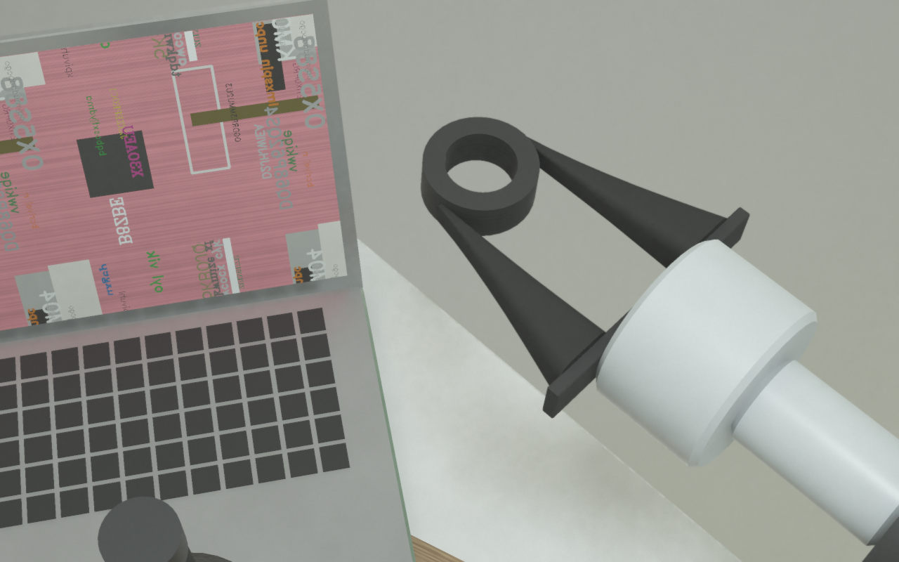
[request] What's the distance from my viewpoint to the spot at pixel <321, 224>? Answer in a sentence.
[reply] As far as I can tell, the spot at pixel <321, 224> is 0.89 m from the camera.
[request] Tell me how far into the scene the spot at pixel <161, 410> sits, measured from the camera. Answer in a sentence.
[reply] The camera depth at the spot at pixel <161, 410> is 0.87 m.
[request] Between the spot at pixel <609, 230> and the spot at pixel <119, 72>, which is nearer the lens? Answer in a sentence.
[reply] Comparing the spot at pixel <119, 72> with the spot at pixel <609, 230>, the nearer to the camera is the spot at pixel <119, 72>.
[request] How far into the scene is the spot at pixel <791, 68>, counting from the camera? Answer in a sentence.
[reply] The camera depth at the spot at pixel <791, 68> is 2.04 m.
[request] i need the depth for the spot at pixel <201, 2>
Answer in a sentence.
[reply] Seen from the camera, the spot at pixel <201, 2> lies at a depth of 2.09 m.
